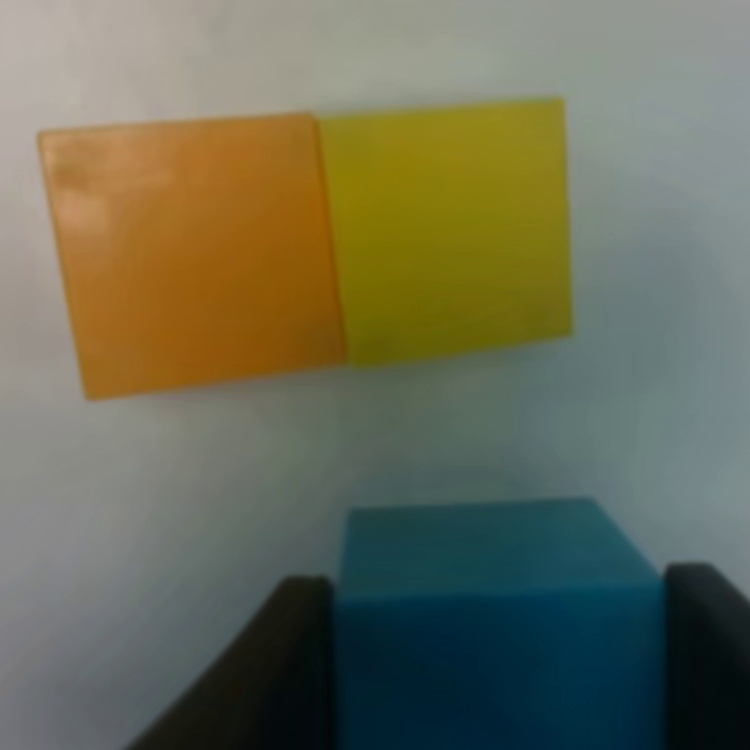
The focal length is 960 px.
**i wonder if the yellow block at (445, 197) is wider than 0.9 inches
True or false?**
true

